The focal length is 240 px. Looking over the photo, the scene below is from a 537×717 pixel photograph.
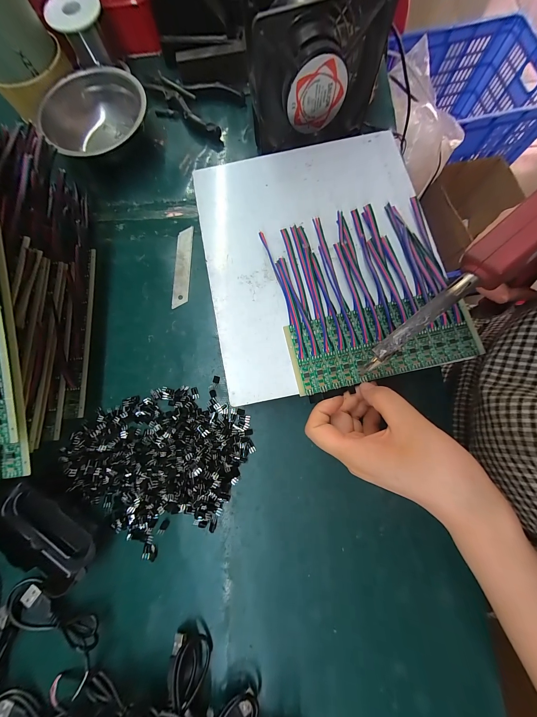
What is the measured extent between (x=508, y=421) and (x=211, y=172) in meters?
0.348

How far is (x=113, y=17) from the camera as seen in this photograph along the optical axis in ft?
0.972

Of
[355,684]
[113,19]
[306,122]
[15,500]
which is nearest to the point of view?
[355,684]

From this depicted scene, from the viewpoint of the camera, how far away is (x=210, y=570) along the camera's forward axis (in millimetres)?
218

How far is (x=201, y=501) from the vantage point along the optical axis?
8.62 inches

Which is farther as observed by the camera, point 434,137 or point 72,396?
point 434,137

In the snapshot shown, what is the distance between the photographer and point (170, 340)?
0.261m

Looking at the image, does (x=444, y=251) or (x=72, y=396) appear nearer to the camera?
(x=72, y=396)

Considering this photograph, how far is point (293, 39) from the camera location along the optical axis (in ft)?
0.699

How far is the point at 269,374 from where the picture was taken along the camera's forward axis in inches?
8.51

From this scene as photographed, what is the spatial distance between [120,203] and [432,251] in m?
0.355

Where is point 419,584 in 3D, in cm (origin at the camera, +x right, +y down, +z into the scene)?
(12.9, 19.3, 20.4)

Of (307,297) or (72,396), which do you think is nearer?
(307,297)

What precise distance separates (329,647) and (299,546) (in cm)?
8.0

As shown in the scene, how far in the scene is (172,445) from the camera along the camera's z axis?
230 mm

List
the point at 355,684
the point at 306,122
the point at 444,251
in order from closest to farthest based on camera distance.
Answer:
the point at 355,684 → the point at 306,122 → the point at 444,251

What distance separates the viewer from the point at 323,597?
0.683ft

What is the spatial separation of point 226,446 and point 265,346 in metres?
0.104

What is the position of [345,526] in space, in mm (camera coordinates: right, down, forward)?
(71, 155, 221)

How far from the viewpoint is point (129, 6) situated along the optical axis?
29.6 cm

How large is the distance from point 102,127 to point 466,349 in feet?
1.643

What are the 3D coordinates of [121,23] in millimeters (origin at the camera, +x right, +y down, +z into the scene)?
(-186, -425, 303)

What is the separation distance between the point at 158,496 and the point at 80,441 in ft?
0.307
